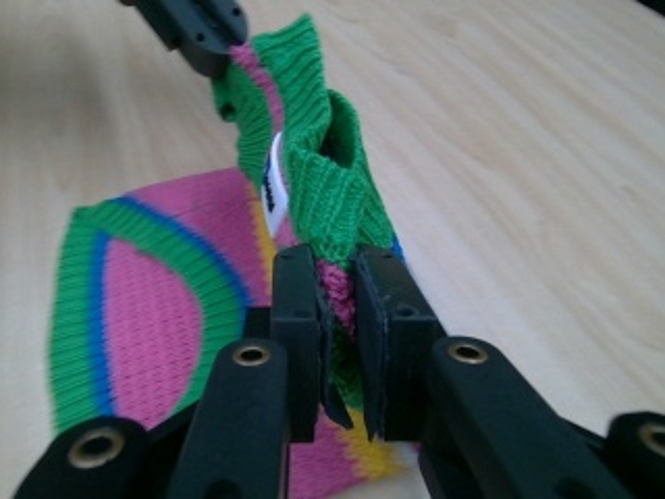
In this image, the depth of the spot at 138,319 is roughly 18.9 centimetres.
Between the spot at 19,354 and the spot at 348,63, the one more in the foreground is the spot at 19,354.
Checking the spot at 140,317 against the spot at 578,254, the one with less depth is the spot at 140,317.
